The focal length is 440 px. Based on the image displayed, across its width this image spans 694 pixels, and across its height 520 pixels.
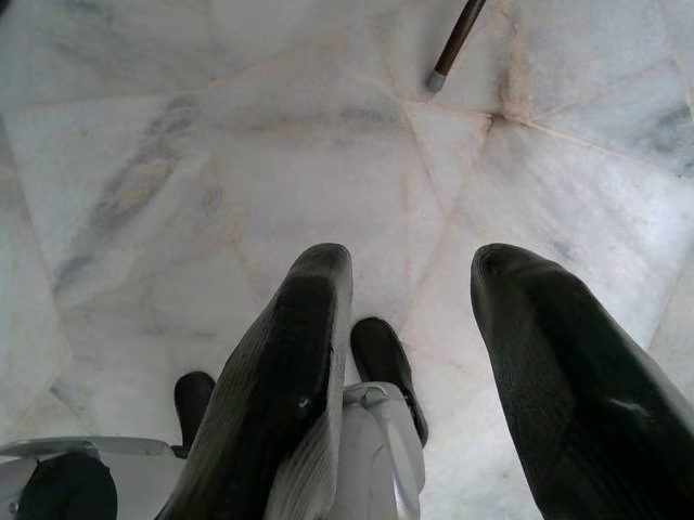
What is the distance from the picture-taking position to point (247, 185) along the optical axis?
688 millimetres

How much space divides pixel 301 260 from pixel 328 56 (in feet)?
2.187

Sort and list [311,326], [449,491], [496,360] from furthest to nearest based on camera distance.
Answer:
[449,491] > [496,360] > [311,326]

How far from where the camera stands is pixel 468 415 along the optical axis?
64.2cm

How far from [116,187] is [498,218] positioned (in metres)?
0.600

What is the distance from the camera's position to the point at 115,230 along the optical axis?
708 millimetres

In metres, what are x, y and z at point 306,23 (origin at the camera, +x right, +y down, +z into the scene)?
(-0.056, -0.361, 0.687)

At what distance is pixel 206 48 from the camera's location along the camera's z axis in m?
0.706

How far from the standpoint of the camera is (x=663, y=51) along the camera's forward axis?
64.1cm

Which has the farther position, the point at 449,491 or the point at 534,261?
the point at 449,491

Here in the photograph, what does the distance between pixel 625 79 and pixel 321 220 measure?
49.5 cm

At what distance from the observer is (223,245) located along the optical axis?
687 mm

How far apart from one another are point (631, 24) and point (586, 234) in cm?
31.7

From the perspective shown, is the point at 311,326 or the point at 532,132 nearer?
the point at 311,326

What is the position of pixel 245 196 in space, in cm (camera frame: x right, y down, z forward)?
(-15.0, -9.0, 68.8)

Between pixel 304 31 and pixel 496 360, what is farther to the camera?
pixel 304 31

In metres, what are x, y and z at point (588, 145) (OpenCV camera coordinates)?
(0.364, -0.161, 0.647)

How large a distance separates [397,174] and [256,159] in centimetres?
21.9

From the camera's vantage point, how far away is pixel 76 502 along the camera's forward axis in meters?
0.292

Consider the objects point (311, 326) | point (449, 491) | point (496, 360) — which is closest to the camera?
point (311, 326)

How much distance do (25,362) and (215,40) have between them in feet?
1.969

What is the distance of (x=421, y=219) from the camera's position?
0.660 metres

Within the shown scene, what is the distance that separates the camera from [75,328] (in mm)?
706
